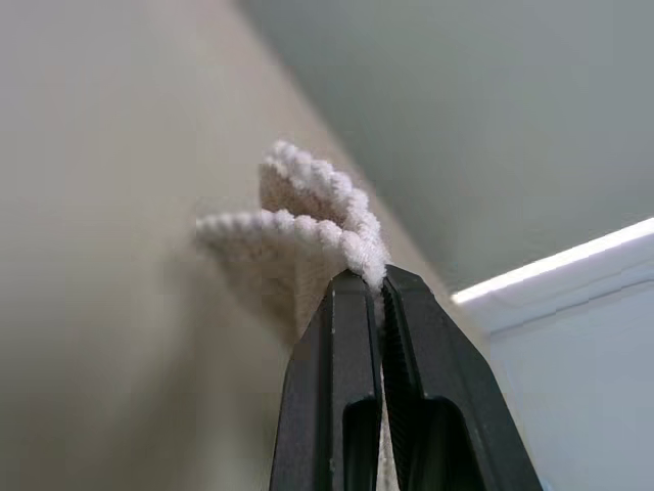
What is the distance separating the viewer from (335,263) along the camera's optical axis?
0.308 ft

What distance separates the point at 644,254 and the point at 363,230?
0.977 meters

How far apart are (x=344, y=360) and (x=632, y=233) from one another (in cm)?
97.2

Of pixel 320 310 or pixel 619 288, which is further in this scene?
pixel 619 288

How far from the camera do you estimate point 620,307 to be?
855mm

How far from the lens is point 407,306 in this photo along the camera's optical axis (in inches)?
2.89

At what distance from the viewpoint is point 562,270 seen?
0.857m

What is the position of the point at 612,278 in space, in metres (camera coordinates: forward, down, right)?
(0.861, 0.068, 0.617)

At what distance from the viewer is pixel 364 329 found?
6.9 centimetres

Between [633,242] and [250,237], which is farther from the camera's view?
[633,242]

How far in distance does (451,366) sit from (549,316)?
101.2 cm

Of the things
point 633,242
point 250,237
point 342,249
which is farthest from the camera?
point 633,242

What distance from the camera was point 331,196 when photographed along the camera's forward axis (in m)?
0.107

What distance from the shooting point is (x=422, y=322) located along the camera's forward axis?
0.232ft

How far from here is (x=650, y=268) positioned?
840 mm

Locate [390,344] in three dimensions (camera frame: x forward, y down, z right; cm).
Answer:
(7.4, 1.8, 1.2)

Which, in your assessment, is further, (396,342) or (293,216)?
(293,216)

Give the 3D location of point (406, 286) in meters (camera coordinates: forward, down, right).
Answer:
(0.079, 0.008, 0.016)

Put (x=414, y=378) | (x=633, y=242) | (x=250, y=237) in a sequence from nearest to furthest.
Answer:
(x=414, y=378), (x=250, y=237), (x=633, y=242)

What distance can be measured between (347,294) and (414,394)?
0.023 metres

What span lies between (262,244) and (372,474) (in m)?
0.077

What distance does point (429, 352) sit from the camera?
0.065 meters
